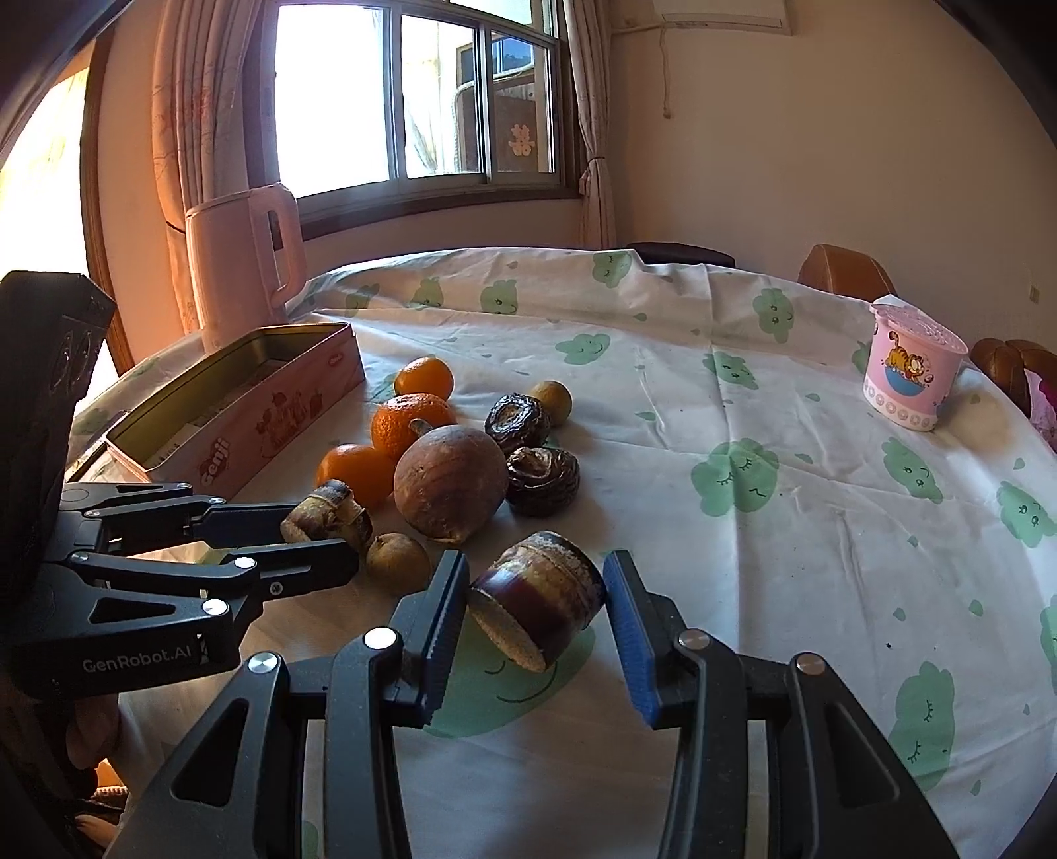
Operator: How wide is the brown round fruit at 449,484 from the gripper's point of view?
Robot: Roughly 42 mm.
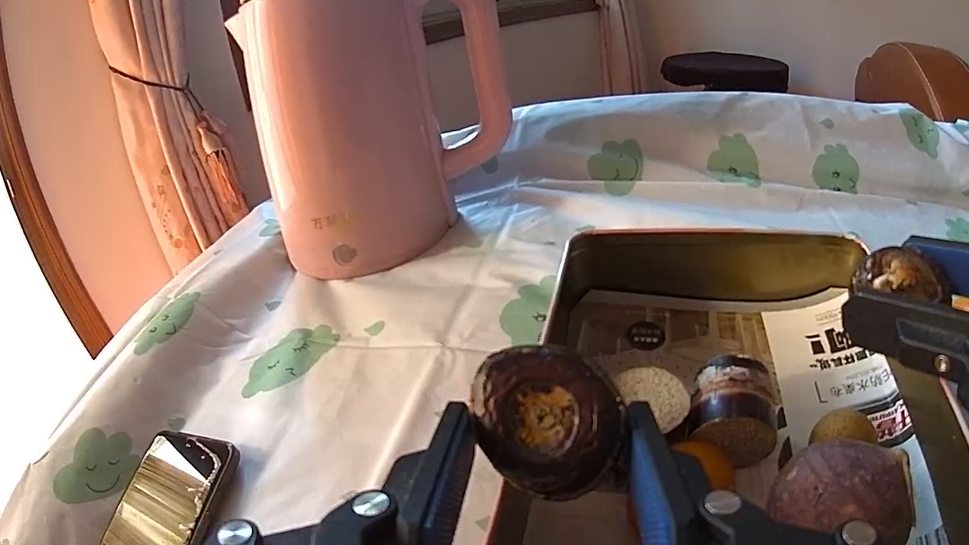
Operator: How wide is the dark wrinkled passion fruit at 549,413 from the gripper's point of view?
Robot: Roughly 36 mm.
